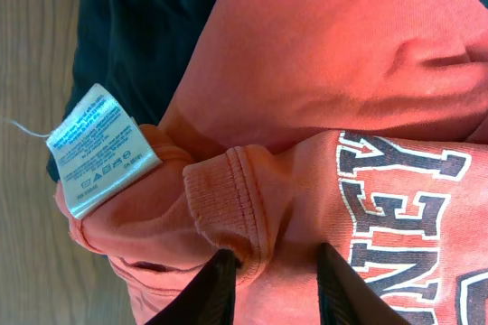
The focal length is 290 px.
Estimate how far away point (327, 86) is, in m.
0.11
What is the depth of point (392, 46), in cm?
11.4
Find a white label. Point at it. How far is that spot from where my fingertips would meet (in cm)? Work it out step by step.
Where the fingertips would meet: at (274, 268), depth ≈ 9.5 cm
White label: at (103, 154), depth ≈ 10.2 cm
Forward = object depth − fingertip depth = 10.2 − 9.5 = 0.7 cm
Right of the fingertips ≈ -6.0 cm
Down from the fingertips ≈ -3.7 cm
Straight-line distance = √(forward² + right² + down²) = √(0.7² + (-6.0)² + (-3.7)²) = 7.1 cm
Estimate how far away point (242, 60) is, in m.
0.11
